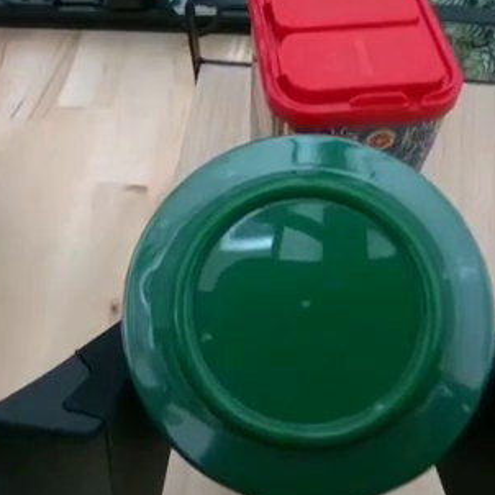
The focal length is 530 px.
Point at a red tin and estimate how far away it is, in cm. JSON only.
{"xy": [351, 43], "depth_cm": 13.0}
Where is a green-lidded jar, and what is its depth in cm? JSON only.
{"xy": [310, 310], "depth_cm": 6.3}
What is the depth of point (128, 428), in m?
0.066
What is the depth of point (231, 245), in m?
0.066
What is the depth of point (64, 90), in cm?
44.7
